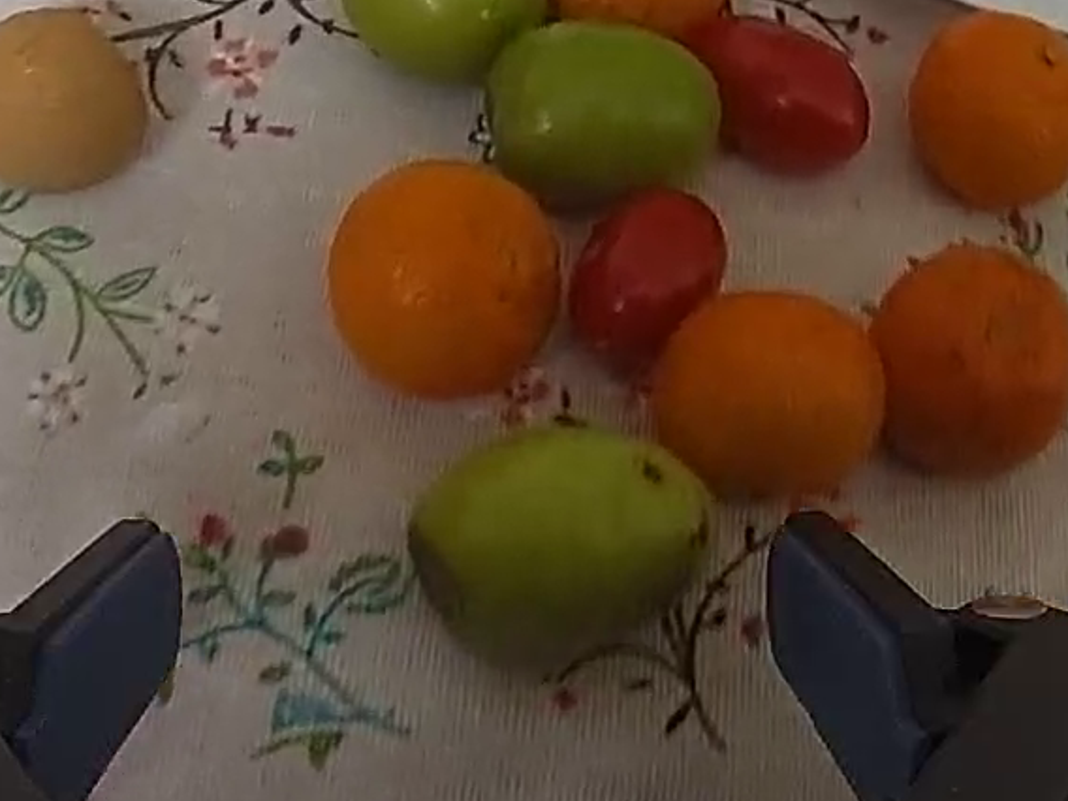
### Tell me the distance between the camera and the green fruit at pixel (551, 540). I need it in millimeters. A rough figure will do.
160 millimeters.

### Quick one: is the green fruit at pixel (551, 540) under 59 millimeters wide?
Yes.

